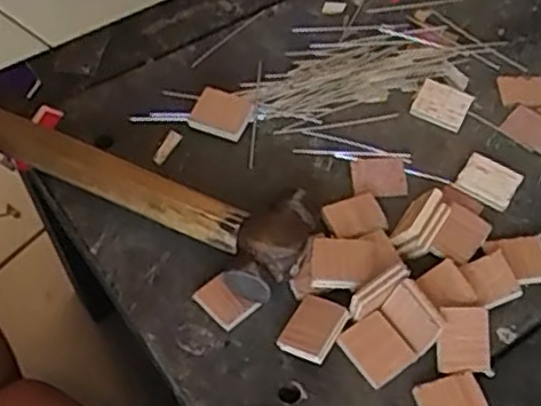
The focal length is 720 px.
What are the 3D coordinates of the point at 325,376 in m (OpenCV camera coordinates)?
(0.021, 0.066, 0.269)

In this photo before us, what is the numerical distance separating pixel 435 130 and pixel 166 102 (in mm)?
125

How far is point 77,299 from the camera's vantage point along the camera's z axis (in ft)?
1.675

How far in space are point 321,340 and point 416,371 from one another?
0.039m

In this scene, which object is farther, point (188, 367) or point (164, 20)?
point (164, 20)

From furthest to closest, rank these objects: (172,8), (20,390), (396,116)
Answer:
(172,8) → (396,116) → (20,390)

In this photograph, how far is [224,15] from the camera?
374mm

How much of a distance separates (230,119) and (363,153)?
6.1cm

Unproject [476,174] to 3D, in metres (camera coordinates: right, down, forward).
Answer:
(0.091, -0.013, 0.317)

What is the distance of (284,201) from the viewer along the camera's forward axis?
0.288 metres

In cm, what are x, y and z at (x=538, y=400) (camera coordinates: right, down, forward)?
(10.1, 7.5, 26.5)

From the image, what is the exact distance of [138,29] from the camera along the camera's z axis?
14.31 inches

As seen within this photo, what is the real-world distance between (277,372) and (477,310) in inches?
3.13

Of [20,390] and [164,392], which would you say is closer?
[20,390]

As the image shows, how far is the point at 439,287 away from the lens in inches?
11.02

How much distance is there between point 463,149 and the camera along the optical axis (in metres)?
0.330

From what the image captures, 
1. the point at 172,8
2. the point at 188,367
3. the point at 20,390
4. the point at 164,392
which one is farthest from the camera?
the point at 164,392

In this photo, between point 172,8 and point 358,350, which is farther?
point 172,8

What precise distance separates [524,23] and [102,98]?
0.217 m

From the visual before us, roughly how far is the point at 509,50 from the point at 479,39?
16mm

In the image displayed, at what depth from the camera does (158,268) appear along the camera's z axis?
11.55 inches

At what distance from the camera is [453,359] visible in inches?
10.45

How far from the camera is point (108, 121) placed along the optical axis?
0.333 metres
